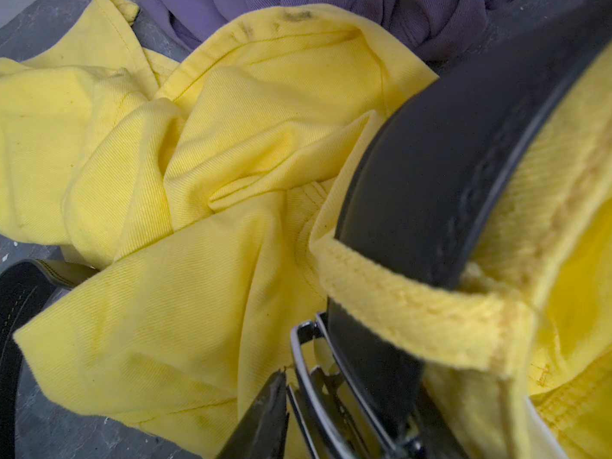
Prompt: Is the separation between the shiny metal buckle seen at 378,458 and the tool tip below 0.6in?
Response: No.

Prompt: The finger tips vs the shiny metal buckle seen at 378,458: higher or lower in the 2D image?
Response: Higher.

